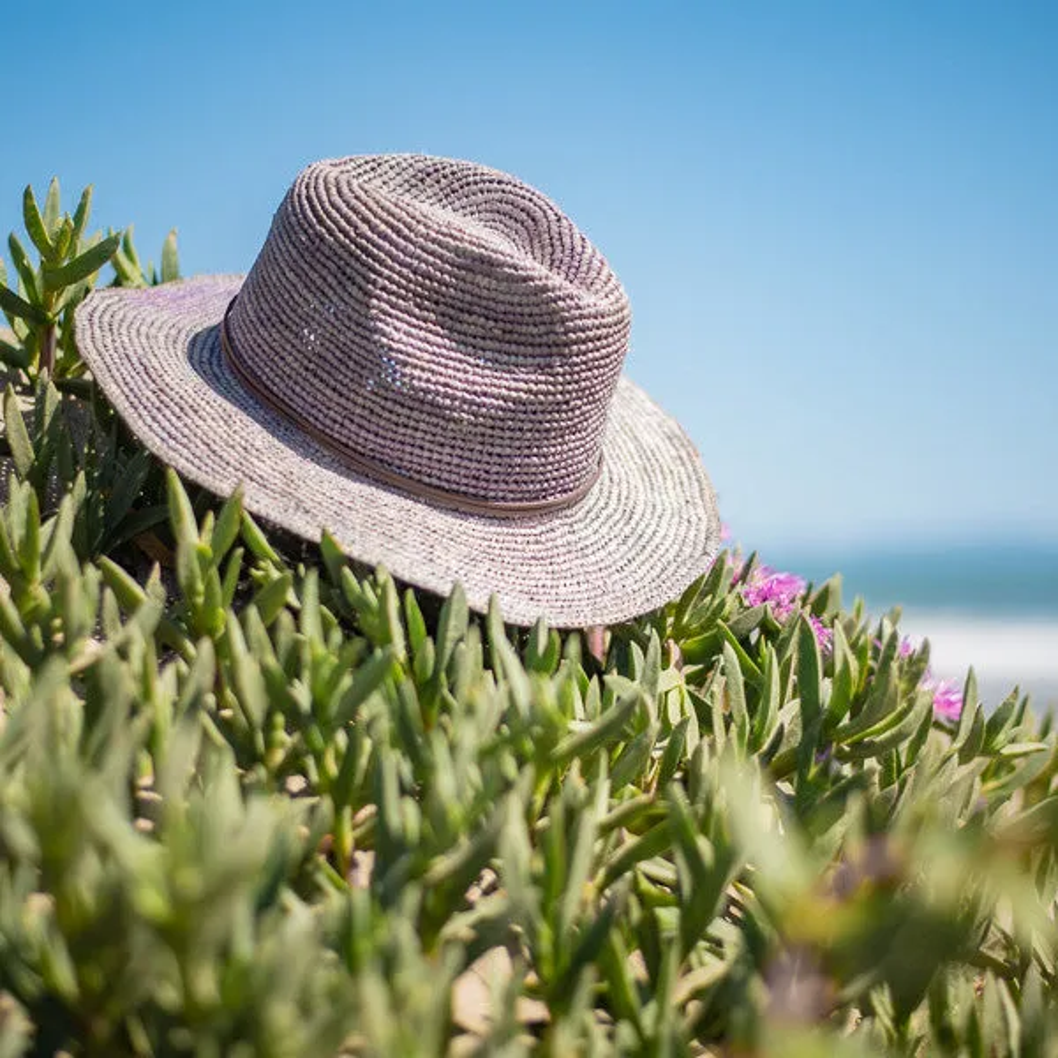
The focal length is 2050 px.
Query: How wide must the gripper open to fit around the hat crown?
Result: 19.4 centimetres
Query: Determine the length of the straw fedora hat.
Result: 33.4 centimetres
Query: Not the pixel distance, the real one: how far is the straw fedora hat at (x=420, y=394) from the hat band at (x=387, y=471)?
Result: 4.2 centimetres
